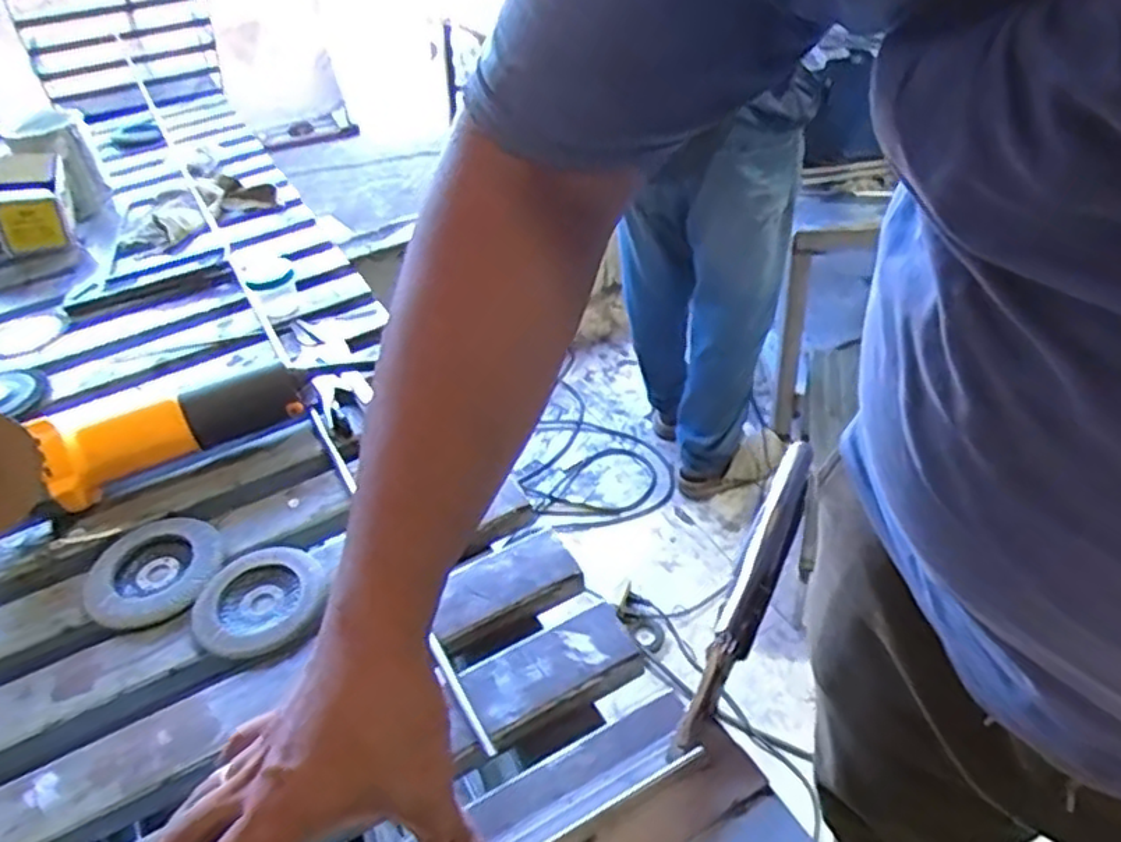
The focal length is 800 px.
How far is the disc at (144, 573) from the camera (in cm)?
56.9
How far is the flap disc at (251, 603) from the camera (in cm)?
54.1
